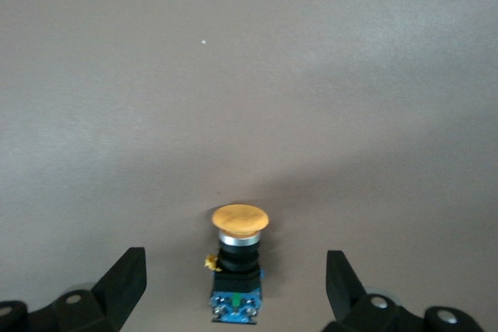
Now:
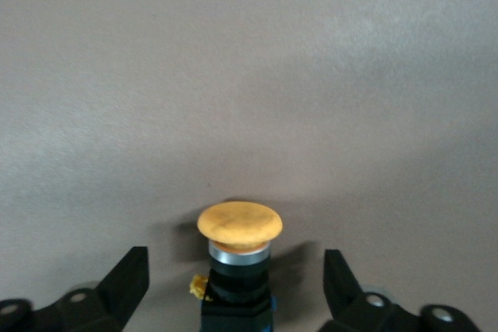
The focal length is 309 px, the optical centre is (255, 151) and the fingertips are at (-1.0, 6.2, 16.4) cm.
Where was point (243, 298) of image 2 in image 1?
[242, 268]
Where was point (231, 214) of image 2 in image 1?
[234, 213]
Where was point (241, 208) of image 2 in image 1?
[241, 209]
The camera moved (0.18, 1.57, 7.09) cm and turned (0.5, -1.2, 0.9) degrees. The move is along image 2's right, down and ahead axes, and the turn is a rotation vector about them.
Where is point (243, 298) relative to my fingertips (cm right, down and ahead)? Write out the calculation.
Match in image 1: (242, 268)
Lens distortion: small
With the camera's turn undone = (242, 268) rotated by (-0.5, 1.2, -0.9) degrees = (250, 271)
Shift in y = 271 - 298 = -27 px
Pixels from centre = 271 - 151 = 120 px
Depth = (focal length * move down - pixels from centre * move ahead) / shift = (309 * 1.57 - 120 * 7.09) / (-27) = (485.13 - 850.8) / (-27) = -365.67 / (-27) = 13.5 cm
Right of the camera = (x - centre x) * depth / focal length = (243 - 255) * 13.5 / 309 = -0.5 cm
Down from the camera = (y - centre y) * depth / focal length = (298 - 151) * 13.5 / 309 = 6.4 cm
From the fingertips = (right, down, depth) - fingertips = (-0.5, 6.4, 13.5) - (-1.0, 6.2, 16.4) = (0.5, 0.2, -2.9) cm
Is that point where the fingertips would close? maybe
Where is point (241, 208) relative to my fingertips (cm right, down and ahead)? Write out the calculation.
Match in image 1: (241, 209)
Lens distortion: small
With the camera's turn undone = (241, 209) rotated by (-0.5, 1.2, -0.9) degrees = (248, 212)
Shift in x = 248 - 241 = 7 px, too small to triangulate
Depth: about 15.1 cm
Right of the camera = (x - centre x) * depth / focal length = (241 - 255) * 15.1 / 309 = -0.7 cm
Down from the camera = (y - centre y) * depth / focal length = (208 - 151) * 15.1 / 309 = 2.8 cm
From the fingertips = (right, down, depth) - fingertips = (-0.7, 2.8, 15.1) - (-1.0, 6.2, 16.4) = (0.3, -3.4, -1.3) cm
Is that point where the fingertips would close? no
